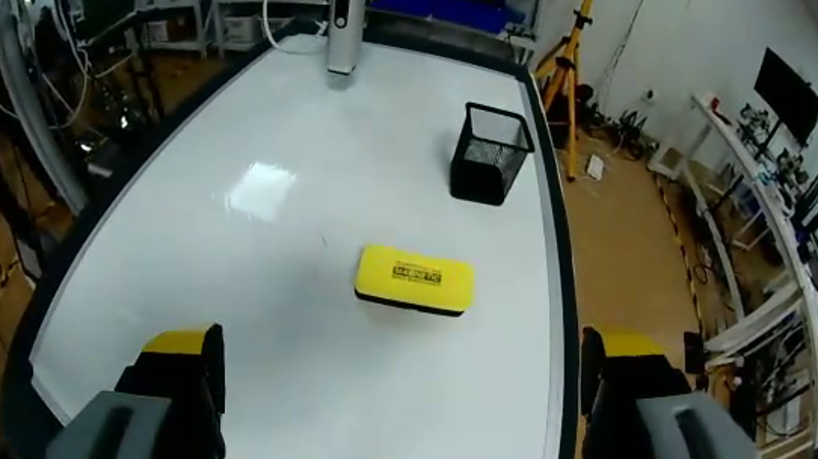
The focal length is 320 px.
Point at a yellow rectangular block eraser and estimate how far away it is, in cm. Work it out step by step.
Position in the image: (393, 277)
Edges: (357, 269), (473, 293)
Size in pixels = sqrt((473 - 357)^2 + (293 - 269)^2) = 118 px
Real size: about 11.0 cm
Depth = focal length * real size / size in pixels = 320 * 11.0 / 118 = 29.8 cm
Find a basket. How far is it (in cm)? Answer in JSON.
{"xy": [494, 147], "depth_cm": 32.9}
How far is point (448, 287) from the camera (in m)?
0.285
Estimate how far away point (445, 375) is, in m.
0.250
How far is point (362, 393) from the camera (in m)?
0.230
